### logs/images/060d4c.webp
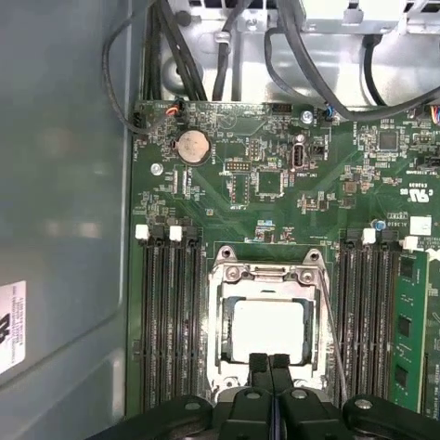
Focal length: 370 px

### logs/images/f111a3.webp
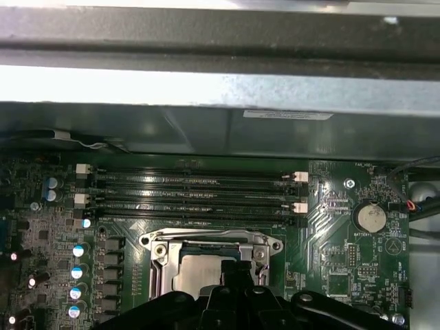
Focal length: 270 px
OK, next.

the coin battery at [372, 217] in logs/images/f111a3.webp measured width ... 23 mm
